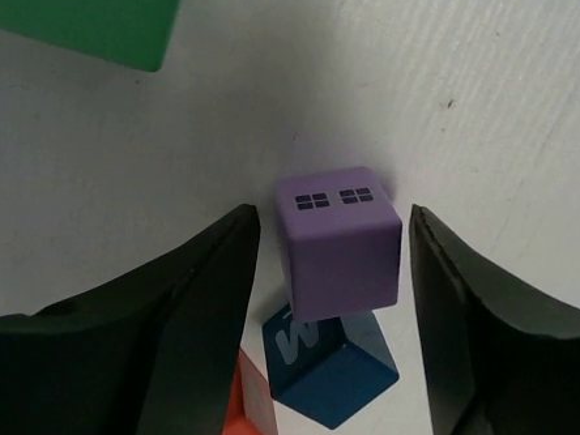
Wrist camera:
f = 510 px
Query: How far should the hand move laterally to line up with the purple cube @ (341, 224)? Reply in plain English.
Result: For the purple cube @ (341, 224): 0.3 centimetres right.
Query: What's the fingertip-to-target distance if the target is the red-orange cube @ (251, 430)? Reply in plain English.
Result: roughly 6.9 centimetres
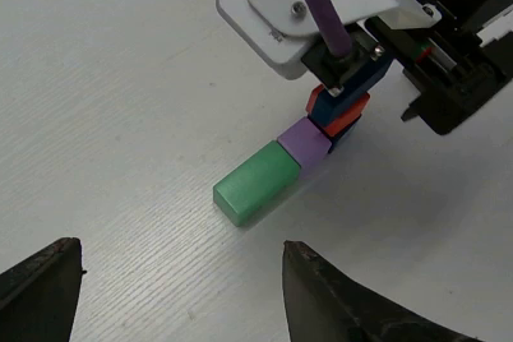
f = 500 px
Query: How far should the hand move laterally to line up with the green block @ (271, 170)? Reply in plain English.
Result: For the green block @ (271, 170): 5.7 centimetres right.
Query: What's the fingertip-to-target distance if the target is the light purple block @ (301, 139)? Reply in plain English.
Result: roughly 24.0 centimetres
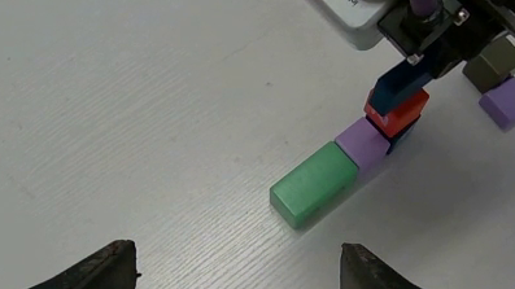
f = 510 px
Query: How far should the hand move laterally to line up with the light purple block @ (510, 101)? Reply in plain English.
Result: For the light purple block @ (510, 101): 20.2 centimetres right.
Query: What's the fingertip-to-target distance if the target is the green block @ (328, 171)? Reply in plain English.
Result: roughly 22.3 centimetres
